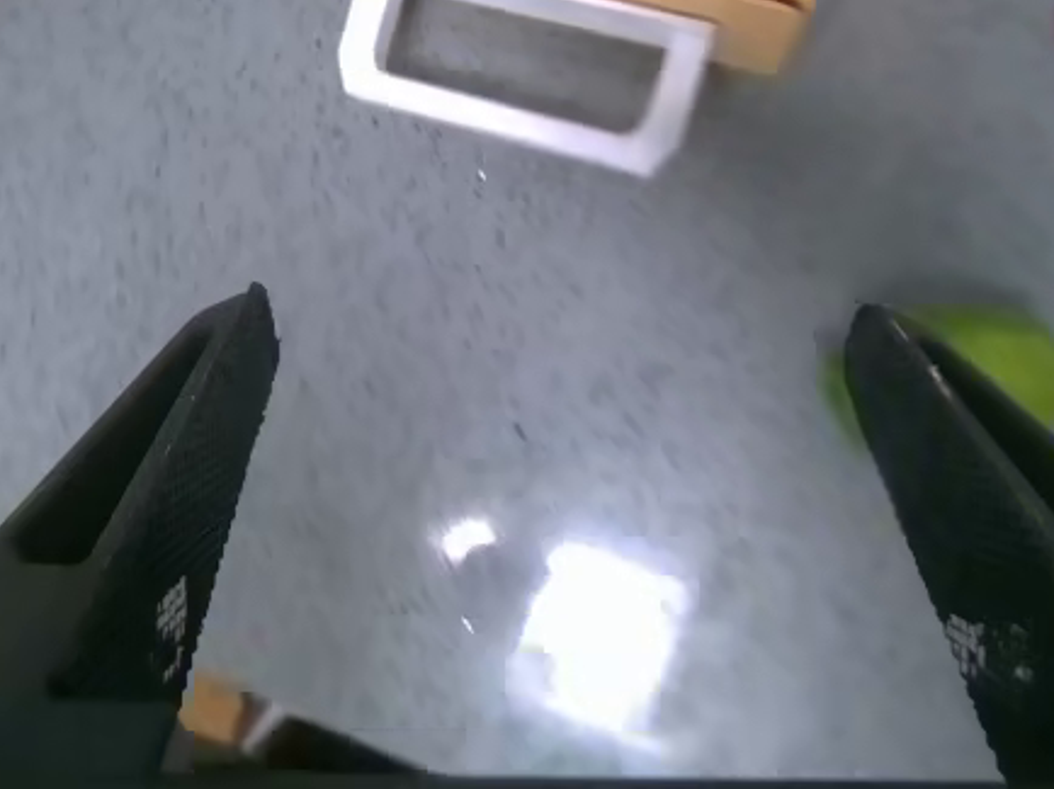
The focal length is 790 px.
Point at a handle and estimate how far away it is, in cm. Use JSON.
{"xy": [632, 149], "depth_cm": 30.4}
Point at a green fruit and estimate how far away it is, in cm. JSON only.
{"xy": [999, 338], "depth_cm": 26.9}
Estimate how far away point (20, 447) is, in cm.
41.5
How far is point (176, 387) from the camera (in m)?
0.092
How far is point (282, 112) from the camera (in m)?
0.379
